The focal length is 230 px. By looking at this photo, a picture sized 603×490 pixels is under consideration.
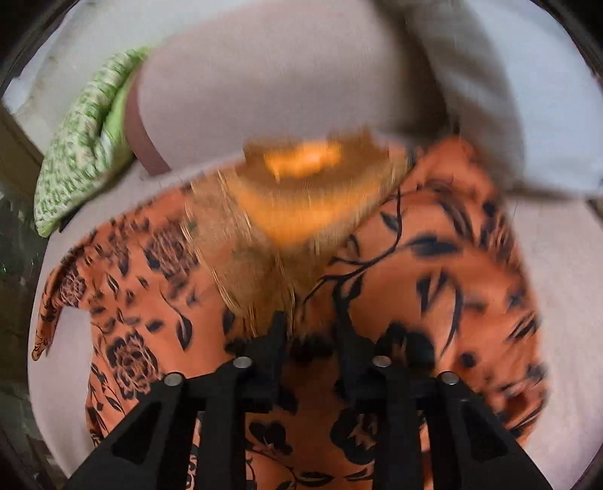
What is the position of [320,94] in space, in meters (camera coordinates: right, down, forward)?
(0.019, -0.184, 0.215)

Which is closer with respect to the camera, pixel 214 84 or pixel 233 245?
pixel 233 245

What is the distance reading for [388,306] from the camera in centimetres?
10.6

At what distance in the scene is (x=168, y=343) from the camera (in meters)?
0.15

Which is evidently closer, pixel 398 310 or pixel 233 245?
pixel 398 310

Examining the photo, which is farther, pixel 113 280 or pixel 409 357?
pixel 113 280

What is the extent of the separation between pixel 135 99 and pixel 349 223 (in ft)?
1.28

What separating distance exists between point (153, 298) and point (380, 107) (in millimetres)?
303

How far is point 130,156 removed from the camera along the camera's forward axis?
0.35m

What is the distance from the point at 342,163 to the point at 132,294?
0.740 ft

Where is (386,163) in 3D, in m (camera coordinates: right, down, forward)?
(0.065, -0.074, 0.163)

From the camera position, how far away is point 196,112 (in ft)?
0.81

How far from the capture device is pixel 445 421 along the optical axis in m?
0.05

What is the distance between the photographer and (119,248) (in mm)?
202

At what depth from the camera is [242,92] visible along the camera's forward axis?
22.3 centimetres

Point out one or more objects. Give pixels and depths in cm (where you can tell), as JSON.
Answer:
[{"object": "pale pillow", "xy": [283, 87], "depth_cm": 21.4}, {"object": "green patterned cushion", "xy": [83, 143]}, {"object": "garment", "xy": [433, 271]}]

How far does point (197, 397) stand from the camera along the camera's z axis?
0.205 ft

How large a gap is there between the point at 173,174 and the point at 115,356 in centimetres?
27.3
